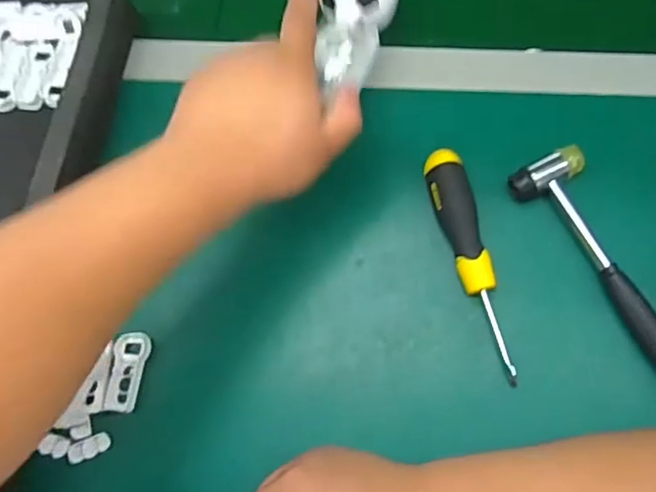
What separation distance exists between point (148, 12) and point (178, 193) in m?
0.322

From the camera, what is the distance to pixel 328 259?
453mm

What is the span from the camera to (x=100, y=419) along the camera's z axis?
444 millimetres

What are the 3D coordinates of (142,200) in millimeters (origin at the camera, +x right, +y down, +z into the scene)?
(-94, -24, 324)

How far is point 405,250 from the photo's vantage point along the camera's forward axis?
1.429 ft

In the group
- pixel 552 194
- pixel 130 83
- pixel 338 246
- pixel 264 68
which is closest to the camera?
pixel 264 68

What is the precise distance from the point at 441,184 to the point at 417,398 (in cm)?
16.0

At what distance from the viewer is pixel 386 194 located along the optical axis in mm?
447

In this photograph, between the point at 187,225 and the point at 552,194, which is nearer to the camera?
the point at 187,225

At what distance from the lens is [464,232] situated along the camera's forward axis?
404 mm

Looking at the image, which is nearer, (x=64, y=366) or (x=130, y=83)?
(x=64, y=366)

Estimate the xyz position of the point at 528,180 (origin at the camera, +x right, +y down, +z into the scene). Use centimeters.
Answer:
(15.4, -5.0, 40.5)

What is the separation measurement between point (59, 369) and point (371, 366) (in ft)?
0.642

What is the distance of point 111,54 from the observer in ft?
1.659

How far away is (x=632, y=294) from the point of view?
36.7 cm

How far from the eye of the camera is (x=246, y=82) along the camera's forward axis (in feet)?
1.143

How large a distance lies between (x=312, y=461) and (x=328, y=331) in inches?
4.23

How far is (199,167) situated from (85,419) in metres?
0.224

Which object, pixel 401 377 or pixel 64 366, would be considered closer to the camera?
pixel 64 366

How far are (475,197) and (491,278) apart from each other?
68 millimetres

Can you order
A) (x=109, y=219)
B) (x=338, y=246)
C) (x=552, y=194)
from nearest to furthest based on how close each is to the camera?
(x=109, y=219) → (x=552, y=194) → (x=338, y=246)

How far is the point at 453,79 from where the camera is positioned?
490 mm

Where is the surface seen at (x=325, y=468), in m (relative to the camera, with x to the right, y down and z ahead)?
(0.001, 0.135, 0.347)
